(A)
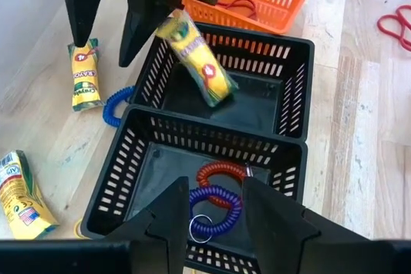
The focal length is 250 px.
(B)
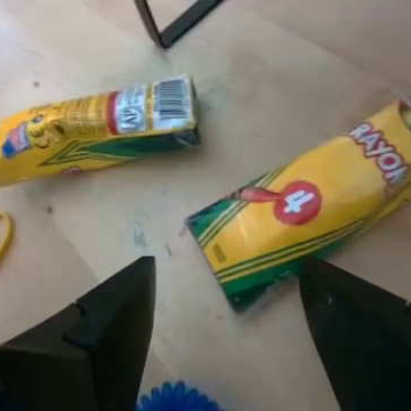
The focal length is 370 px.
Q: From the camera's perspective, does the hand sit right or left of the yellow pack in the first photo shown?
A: right
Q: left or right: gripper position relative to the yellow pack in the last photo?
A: left
